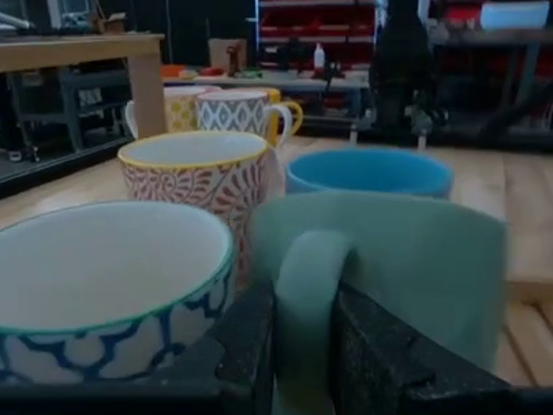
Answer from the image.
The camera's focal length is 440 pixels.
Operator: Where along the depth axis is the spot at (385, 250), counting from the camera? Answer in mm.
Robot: 115 millimetres
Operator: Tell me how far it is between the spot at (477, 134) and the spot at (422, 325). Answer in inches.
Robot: 25.8 inches
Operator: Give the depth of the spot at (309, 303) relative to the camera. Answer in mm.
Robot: 94 millimetres
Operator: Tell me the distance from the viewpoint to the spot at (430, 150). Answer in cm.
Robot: 68.3 centimetres
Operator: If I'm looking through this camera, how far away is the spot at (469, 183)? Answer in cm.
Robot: 53.1 centimetres
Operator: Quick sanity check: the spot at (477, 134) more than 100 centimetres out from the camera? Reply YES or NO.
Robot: NO
